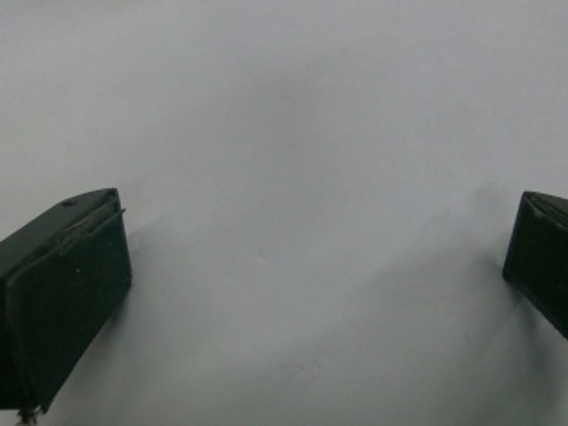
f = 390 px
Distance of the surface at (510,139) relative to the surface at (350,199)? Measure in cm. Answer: 5.9 centimetres
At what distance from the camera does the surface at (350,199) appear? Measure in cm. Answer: 11.8 centimetres
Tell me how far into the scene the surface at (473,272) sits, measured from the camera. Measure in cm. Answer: 11.2 centimetres
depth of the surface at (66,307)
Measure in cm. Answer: 6.9 centimetres
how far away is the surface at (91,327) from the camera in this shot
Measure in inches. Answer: 3.0 inches
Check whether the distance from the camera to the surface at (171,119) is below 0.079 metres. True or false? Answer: False
